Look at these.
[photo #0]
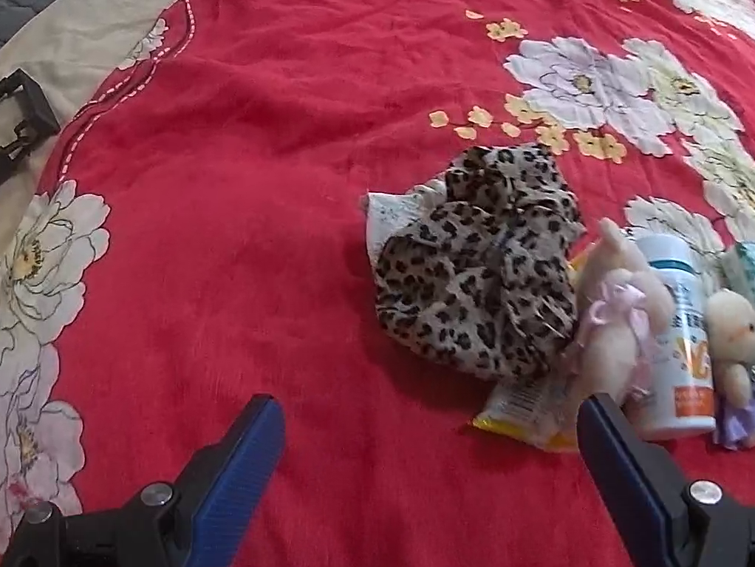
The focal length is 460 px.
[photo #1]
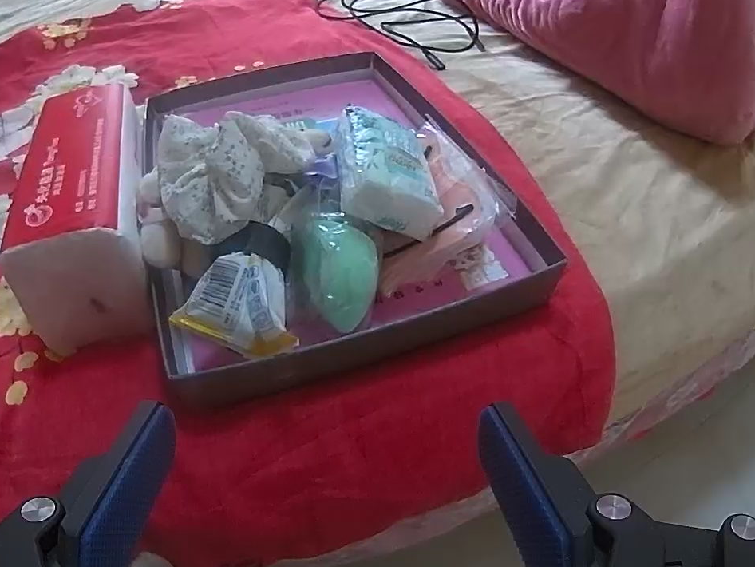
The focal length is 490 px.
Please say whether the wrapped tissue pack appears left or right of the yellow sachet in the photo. right
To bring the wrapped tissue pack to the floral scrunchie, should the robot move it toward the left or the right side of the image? left
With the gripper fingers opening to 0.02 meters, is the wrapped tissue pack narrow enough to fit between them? no
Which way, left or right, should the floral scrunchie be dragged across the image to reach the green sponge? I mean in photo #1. right
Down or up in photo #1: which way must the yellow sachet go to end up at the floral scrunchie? up
